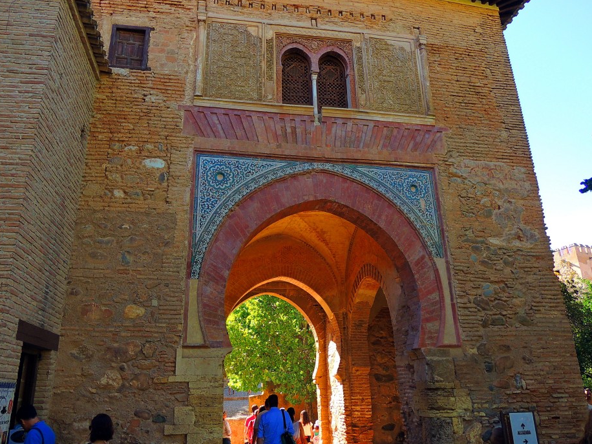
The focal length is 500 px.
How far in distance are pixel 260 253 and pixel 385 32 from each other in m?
4.77

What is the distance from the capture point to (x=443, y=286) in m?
6.48

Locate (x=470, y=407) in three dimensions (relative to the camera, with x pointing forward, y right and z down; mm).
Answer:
(6055, 2077, 2214)

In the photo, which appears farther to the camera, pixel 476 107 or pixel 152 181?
pixel 476 107

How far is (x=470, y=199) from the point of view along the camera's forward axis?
23.1 ft

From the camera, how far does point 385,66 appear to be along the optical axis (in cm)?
755

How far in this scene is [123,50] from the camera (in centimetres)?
681

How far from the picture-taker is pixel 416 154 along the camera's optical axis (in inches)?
279

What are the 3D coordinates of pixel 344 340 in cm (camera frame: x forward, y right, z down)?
(956, 92, 226)

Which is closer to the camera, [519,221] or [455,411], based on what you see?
[455,411]

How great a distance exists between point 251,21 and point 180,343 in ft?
15.2

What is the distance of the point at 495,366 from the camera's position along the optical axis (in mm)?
6300

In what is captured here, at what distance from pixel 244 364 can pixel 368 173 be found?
9.92m

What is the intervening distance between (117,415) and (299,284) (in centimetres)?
551

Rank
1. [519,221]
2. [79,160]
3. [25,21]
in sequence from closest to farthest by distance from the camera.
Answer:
1. [25,21]
2. [79,160]
3. [519,221]

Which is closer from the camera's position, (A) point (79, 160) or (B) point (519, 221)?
(A) point (79, 160)

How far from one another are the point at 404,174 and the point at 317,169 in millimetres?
1251

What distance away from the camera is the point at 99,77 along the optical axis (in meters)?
6.47

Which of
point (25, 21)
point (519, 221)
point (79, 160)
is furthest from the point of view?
point (519, 221)

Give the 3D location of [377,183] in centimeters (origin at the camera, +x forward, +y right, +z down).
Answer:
(677, 110, -51)

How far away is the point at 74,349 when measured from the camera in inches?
212

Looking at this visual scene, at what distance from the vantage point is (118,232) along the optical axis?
589 centimetres

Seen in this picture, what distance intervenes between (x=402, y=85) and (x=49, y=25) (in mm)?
4775
